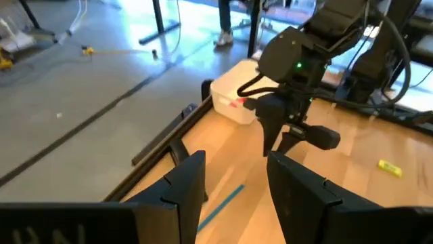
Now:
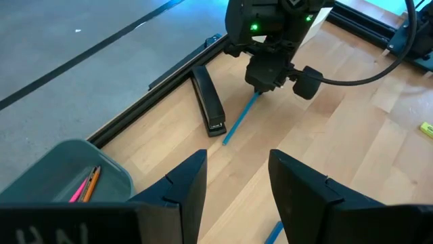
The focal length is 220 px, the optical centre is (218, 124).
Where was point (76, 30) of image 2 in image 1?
[57, 115]
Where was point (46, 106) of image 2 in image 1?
[22, 196]
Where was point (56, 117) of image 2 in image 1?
hidden
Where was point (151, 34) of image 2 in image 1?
[131, 109]
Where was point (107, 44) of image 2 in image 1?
[88, 124]
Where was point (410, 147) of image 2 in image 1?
[375, 184]
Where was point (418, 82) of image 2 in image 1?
[366, 125]
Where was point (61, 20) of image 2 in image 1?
[43, 108]
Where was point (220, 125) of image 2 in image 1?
hidden
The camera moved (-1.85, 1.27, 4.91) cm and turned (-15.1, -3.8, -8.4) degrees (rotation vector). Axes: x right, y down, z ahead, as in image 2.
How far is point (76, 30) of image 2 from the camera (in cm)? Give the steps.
Same point in image 1: (57, 115)
Lens distortion: small
With the camera's turn undone = (57, 115) rotated by (15.1, 3.8, 8.4) degrees = (77, 34)
Parallax in y = 34 − 30 = 4 px, too small to triangulate
Depth by eye ≈ 179.3 cm
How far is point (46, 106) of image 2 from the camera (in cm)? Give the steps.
Same point in image 1: (22, 196)
Lens distortion: small
With the camera's turn undone = (22, 196) rotated by (15.1, 3.8, 8.4) degrees = (49, 108)
Parallax in x = 49 − 46 = 3 px, too small to triangulate
Depth by eye ≈ 143.1 cm
